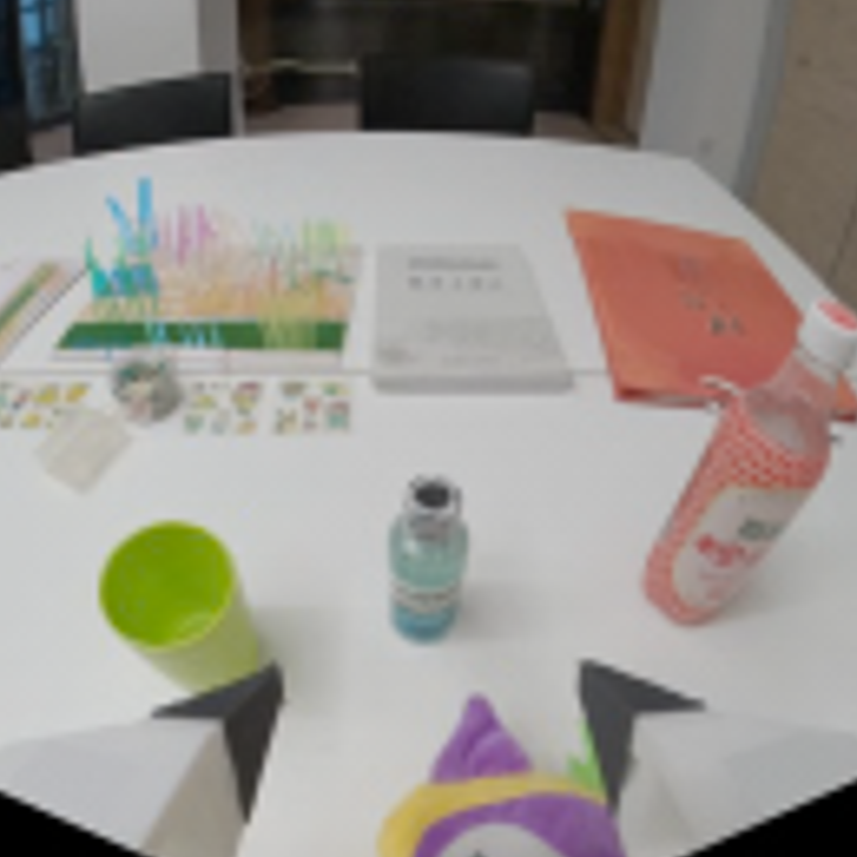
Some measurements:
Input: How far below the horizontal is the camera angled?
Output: 45 deg
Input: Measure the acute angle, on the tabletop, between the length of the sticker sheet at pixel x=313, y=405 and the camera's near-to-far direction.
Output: 83 deg
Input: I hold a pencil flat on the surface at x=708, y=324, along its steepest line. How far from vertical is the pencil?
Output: 89 deg
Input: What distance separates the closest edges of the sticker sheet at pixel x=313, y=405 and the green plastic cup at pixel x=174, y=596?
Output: 6.3 inches
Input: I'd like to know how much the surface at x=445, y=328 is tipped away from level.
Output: 0 deg
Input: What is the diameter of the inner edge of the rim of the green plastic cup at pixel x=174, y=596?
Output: 2.7 inches
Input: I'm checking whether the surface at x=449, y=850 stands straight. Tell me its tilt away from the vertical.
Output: 69 deg
